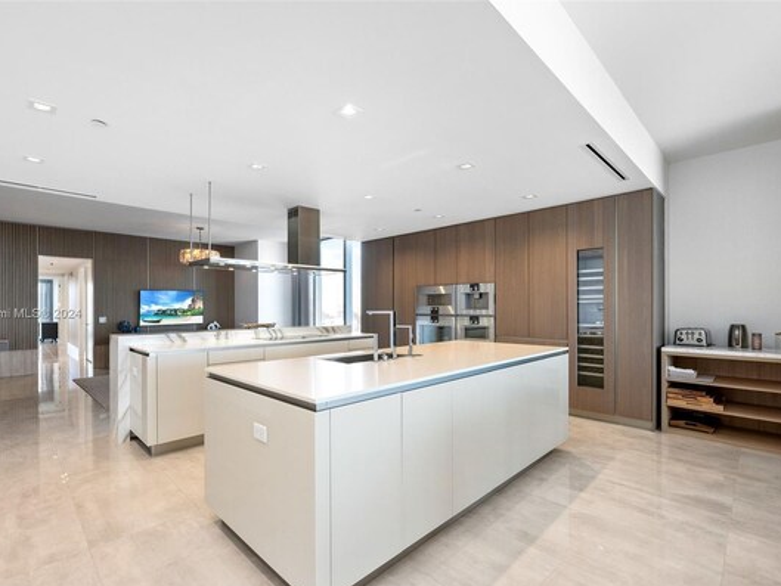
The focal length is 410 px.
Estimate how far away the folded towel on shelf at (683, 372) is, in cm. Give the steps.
Opposite edges: (666, 370), (697, 376)
True size ≈ 30.7 cm
Size in pixels = sqrt((697 - 666)^2 + (376 - 370)^2) = 32 px
Depth = focal length * true size / size in pixels = 410 * 30.7 / 32 = 393.3 cm
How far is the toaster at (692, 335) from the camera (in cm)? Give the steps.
Opposite edges: (672, 338), (711, 338)
True size ≈ 37.9 cm
Size in pixels = 711 - 672 = 39 px
Depth = focal length * true size / size in pixels = 410 * 37.9 / 39 = 398.4 cm
